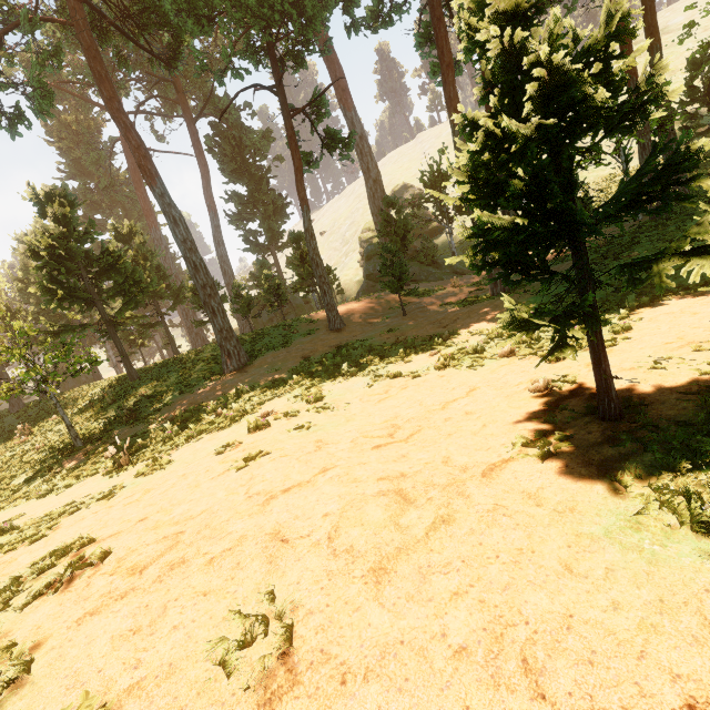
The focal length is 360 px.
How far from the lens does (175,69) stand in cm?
2100

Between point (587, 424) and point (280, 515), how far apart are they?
14.7ft

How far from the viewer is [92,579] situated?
170 inches

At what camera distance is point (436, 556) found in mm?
3371

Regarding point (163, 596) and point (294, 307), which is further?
point (294, 307)

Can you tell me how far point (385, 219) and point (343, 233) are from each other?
39.6m

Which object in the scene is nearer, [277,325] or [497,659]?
[497,659]

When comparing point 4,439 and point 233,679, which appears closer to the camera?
point 233,679

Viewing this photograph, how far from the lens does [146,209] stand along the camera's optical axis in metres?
37.1

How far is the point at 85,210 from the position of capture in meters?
49.3

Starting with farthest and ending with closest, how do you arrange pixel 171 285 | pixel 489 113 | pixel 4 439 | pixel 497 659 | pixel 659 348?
pixel 171 285 > pixel 4 439 > pixel 659 348 > pixel 489 113 > pixel 497 659

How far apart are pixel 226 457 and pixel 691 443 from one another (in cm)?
758

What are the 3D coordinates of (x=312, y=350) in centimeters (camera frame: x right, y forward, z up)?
(-201, 1667, 23)

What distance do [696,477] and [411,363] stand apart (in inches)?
346

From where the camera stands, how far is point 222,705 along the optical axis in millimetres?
2520

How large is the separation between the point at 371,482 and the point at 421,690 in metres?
2.49

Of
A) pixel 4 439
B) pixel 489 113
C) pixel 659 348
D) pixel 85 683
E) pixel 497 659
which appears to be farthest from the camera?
pixel 4 439

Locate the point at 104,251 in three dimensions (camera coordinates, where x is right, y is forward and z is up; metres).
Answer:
(-14.34, 20.34, 5.94)

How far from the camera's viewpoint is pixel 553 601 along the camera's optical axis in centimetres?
273

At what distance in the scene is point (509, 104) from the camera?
4023 millimetres

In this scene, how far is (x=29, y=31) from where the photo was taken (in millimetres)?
13500

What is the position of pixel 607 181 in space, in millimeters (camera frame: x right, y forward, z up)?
(20462, 28781, 14076)

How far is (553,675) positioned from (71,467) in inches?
614
